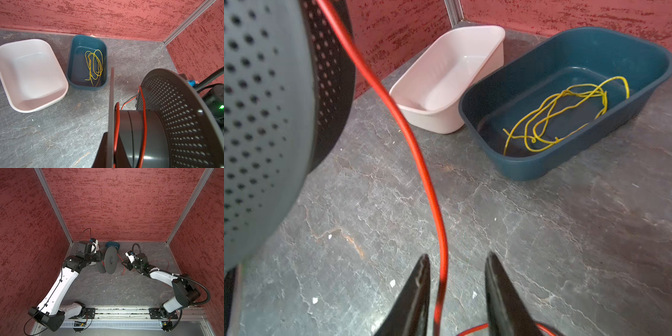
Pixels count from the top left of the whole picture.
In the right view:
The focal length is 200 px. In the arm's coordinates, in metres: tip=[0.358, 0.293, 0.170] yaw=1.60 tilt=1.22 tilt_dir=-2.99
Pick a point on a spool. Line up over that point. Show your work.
Spool: pixel (232, 116)
Going straight down, the gripper lands at: (500, 308)
Error right in the picture ~ -0.046 m
Error up in the picture ~ 0.024 m
Picture right, in the arm's axes = (cos(yaw), sin(yaw)) = (cos(1.60), sin(1.60)) = (-0.029, 1.000)
Picture up, in the arm's axes = (-sin(yaw), cos(yaw)) = (-1.000, -0.029)
Move = error right * picture right + error up * picture up = -0.046 * (-0.029, 1.000) + 0.024 * (-1.000, -0.029) = (-0.023, -0.047) m
Target = tip + move = (0.358, 0.293) + (-0.023, -0.047) = (0.335, 0.246) m
Length of the move = sqrt((-0.023)**2 + (-0.047)**2) = 0.052 m
Lined up before the move (within 0.02 m)? 0.052 >= 0.02, so no
